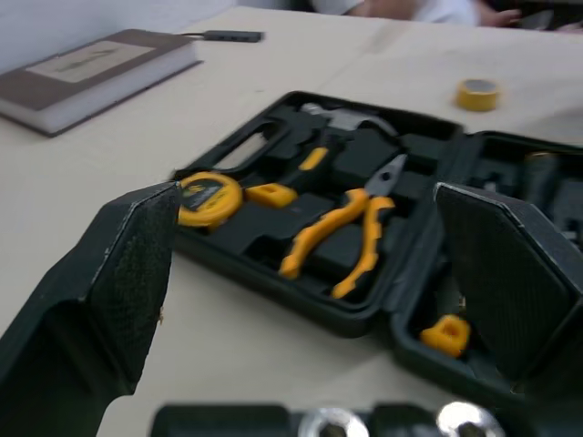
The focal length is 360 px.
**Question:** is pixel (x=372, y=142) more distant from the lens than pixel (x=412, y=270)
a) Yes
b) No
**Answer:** a

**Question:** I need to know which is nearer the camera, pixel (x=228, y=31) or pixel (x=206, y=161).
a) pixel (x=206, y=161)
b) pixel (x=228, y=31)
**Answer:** a

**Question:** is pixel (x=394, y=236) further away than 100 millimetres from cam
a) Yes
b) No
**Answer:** a

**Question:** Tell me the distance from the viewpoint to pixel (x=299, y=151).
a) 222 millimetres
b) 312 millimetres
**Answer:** b

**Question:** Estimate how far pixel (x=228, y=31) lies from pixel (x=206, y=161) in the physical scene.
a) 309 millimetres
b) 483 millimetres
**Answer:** b

